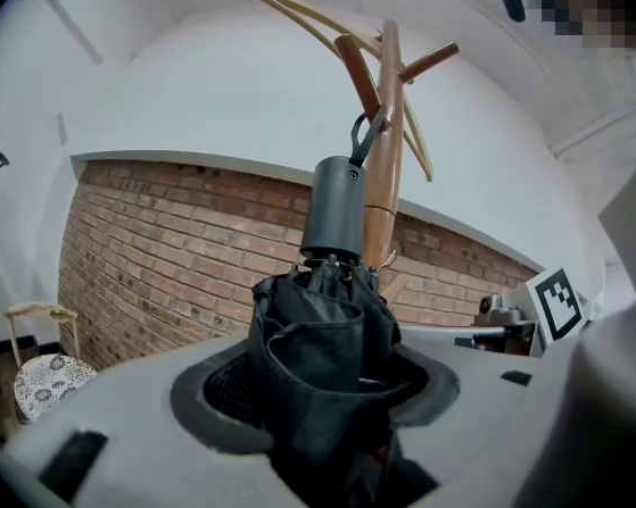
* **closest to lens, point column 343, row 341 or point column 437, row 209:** Point column 343, row 341.
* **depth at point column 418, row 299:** 592 mm.
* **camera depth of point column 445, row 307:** 600 mm.
